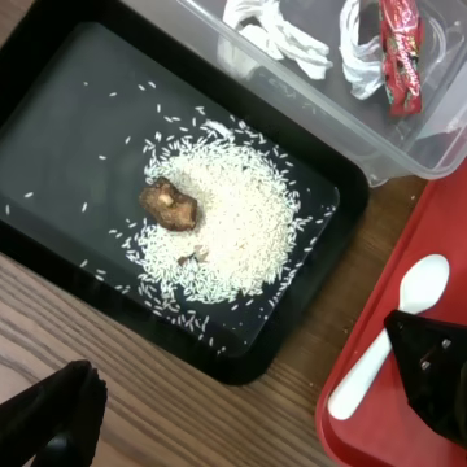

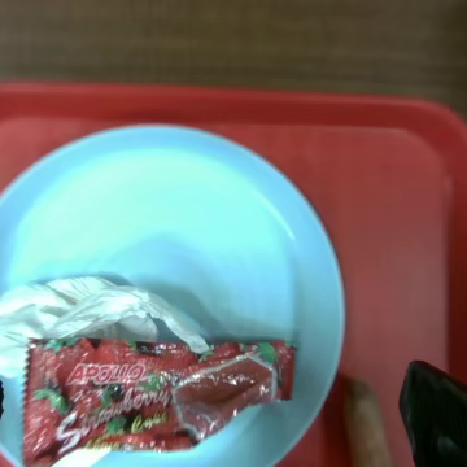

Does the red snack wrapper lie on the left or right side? left
